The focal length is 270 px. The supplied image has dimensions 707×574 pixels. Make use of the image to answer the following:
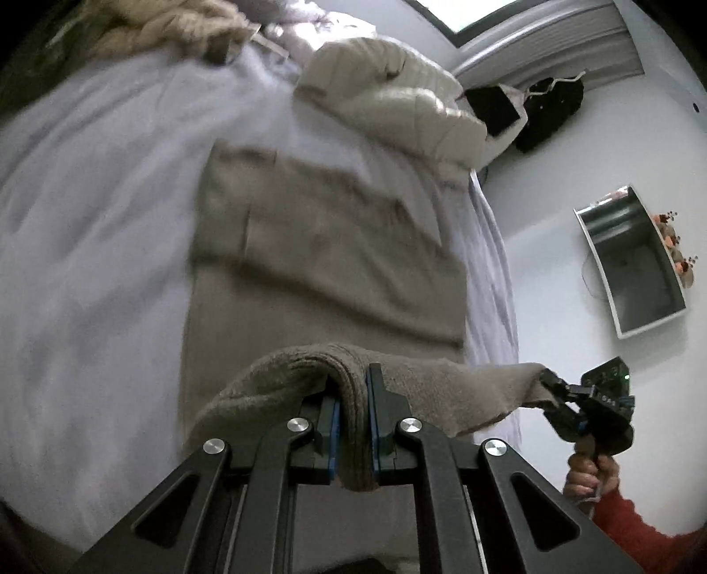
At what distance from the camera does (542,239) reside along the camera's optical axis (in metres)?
1.263

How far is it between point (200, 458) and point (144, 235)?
225 mm

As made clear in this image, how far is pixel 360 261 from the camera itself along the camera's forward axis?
13.05 inches

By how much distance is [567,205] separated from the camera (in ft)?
3.793

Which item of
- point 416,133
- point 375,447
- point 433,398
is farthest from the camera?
point 416,133

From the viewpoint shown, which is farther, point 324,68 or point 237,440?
point 324,68

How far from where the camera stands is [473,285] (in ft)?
1.705

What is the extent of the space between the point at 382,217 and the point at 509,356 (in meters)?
0.440

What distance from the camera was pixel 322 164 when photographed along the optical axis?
0.346 m

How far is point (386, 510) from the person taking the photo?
0.229 metres

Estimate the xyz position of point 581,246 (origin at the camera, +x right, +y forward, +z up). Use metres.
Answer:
(1.191, 1.048, 0.281)

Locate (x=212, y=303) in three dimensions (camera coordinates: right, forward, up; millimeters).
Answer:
(-122, 209, -3)

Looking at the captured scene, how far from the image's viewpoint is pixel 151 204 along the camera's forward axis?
0.199 metres

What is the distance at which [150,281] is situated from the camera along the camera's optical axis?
18.1 cm

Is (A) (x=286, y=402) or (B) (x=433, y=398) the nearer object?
(A) (x=286, y=402)

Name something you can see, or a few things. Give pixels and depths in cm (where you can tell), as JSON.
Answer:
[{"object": "cream quilted jacket", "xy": [397, 101], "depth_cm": 39.0}, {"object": "pale grey bedcover", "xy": [97, 247]}, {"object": "red sleeve", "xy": [640, 534]}, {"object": "beige knit garment", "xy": [327, 265], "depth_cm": 29.3}]

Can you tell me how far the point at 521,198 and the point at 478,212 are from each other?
112.0 centimetres

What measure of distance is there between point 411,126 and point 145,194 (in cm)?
44.8
